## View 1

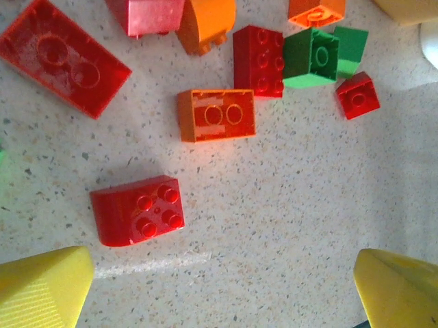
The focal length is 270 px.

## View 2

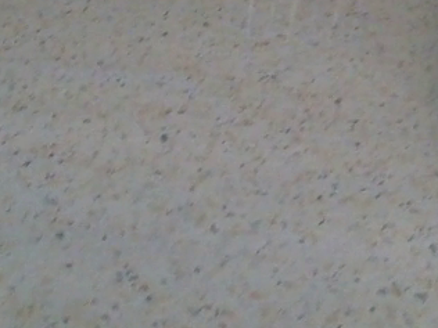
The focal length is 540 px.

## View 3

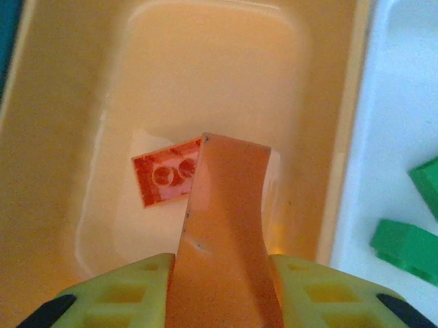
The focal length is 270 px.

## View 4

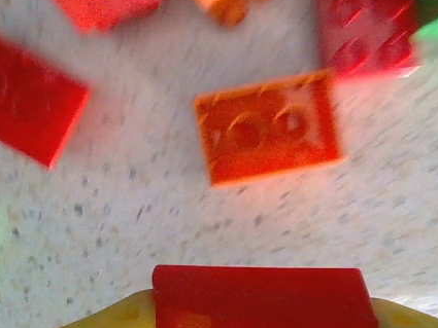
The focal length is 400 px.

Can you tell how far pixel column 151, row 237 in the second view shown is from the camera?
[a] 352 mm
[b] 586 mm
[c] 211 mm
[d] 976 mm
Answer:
c
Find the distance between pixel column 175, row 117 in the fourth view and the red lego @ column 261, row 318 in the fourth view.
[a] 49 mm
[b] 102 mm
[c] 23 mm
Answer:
b
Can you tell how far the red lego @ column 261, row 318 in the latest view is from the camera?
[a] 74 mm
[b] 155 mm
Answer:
a
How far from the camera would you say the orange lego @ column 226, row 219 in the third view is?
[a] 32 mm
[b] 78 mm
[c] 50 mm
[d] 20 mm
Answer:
b
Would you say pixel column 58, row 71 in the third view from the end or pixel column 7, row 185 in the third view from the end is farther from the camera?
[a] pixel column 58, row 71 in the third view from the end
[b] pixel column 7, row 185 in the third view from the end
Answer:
a
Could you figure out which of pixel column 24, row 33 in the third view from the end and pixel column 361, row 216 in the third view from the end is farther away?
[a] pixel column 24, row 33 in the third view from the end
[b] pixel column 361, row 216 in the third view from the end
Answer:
a
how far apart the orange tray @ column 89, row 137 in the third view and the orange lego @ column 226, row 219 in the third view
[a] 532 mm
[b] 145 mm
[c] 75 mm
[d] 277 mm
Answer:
b
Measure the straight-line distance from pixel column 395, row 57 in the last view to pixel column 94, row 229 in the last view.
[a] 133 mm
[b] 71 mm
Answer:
a
